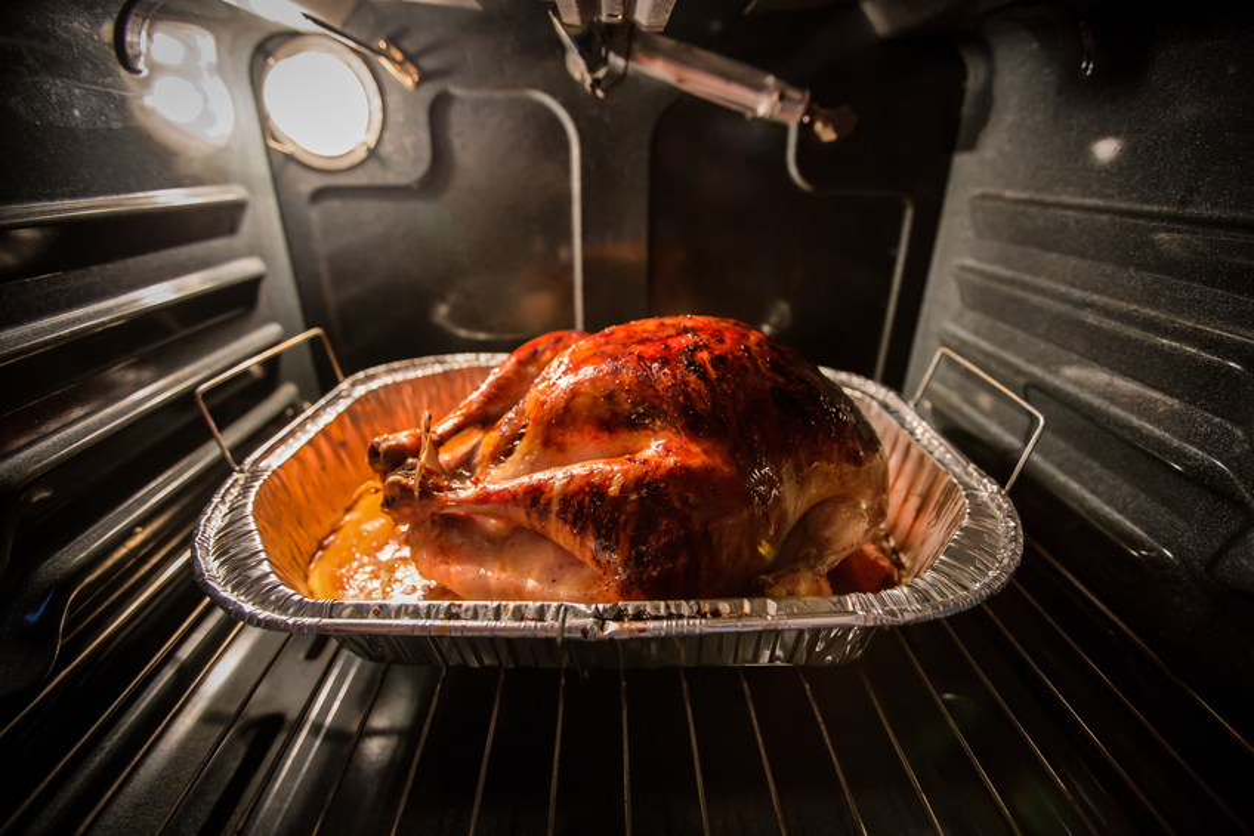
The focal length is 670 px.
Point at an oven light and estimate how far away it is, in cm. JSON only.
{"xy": [321, 102], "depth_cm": 50.5}
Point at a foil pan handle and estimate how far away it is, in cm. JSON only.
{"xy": [252, 364], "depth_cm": 39.5}
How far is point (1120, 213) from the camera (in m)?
0.382
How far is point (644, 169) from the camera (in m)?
0.524
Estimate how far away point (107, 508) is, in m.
0.370
